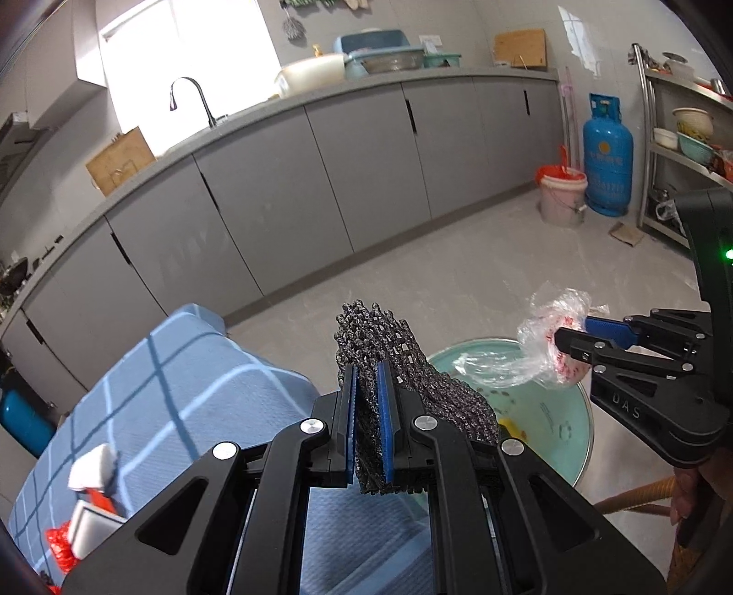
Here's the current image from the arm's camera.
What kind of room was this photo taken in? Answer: It was taken in a kitchen with grey cabinets and a tiled floor.
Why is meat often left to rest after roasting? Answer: Resting helps the meat keep its juices when it is cut.
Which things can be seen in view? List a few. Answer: Grey cabinets, gas cylinder, bucket, green basin, checked cloth, plastic bag, metal shelf
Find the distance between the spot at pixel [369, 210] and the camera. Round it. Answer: 112 centimeters.
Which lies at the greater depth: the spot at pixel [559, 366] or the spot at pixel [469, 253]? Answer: The spot at pixel [469, 253].
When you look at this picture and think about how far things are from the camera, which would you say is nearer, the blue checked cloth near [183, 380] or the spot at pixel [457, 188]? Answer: The blue checked cloth near [183, 380].
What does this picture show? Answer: A black gripper holds a dark, beaded-looking strip in a kitchen, while another gripper at the right holds a crumpled clear plastic bag.
